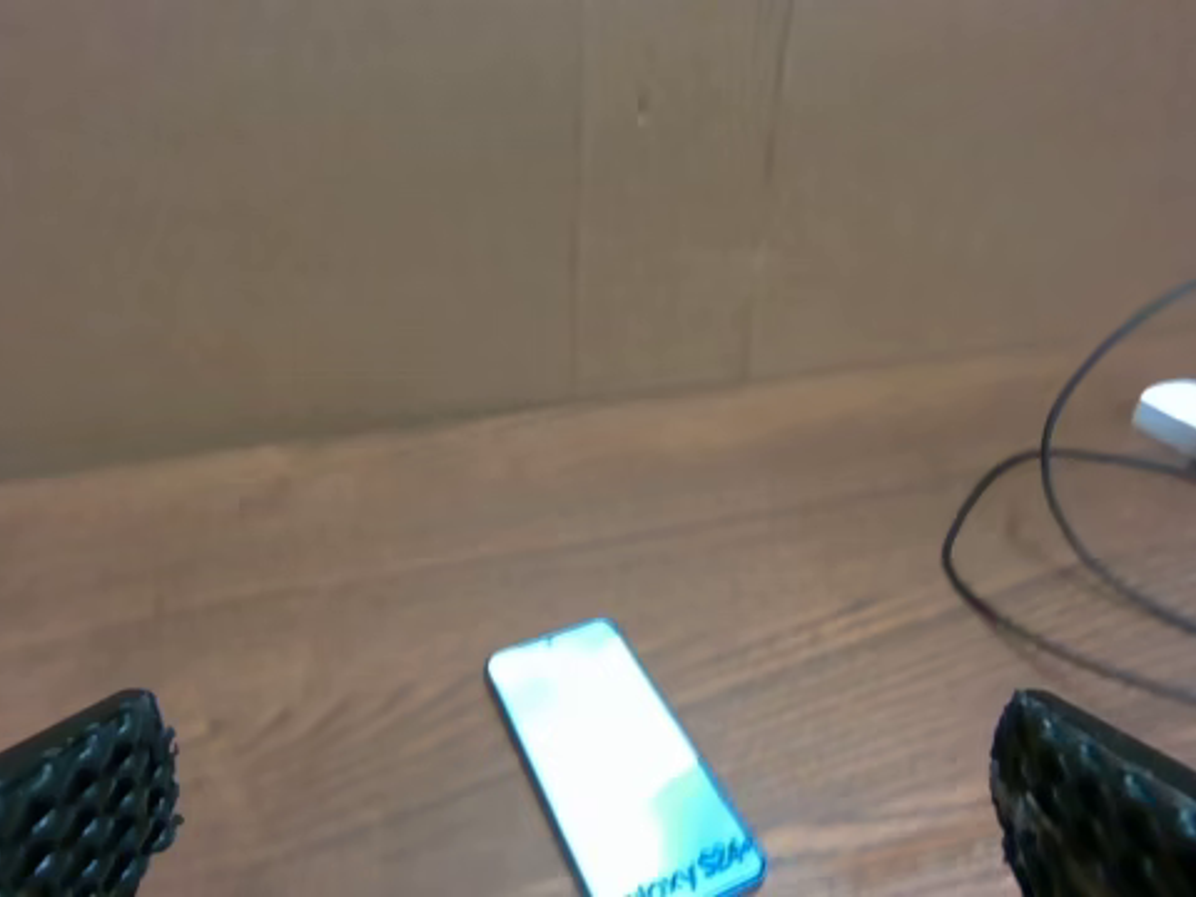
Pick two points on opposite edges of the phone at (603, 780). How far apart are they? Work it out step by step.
Actual span: about 7.3 cm
Opposite edges: (548, 808), (687, 739)
Span in pixels = sqrt((687 - 548)^2 + (808 - 739)^2) = 155 px
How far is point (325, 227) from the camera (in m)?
0.543
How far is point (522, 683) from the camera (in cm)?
41.6
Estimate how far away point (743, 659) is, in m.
0.437
